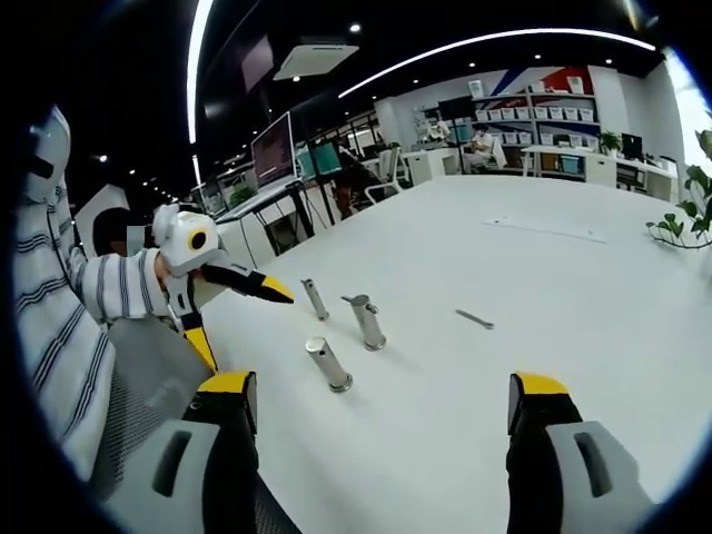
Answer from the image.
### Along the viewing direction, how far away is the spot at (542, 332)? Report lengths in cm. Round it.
Measured from the camera, the spot at (542, 332) is 20 centimeters away.

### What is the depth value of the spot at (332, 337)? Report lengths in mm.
The distance from the camera to the spot at (332, 337) is 287 millimeters.

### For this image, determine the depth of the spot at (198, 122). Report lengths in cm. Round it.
The range from the camera to the spot at (198, 122) is 256 centimeters.

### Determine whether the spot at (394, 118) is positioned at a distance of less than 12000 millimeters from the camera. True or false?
True.

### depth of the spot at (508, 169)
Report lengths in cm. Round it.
The camera is separated from the spot at (508, 169) by 373 centimeters.

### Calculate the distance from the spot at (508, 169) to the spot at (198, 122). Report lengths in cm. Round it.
The real-world distance between the spot at (508, 169) and the spot at (198, 122) is approximately 575 centimeters.

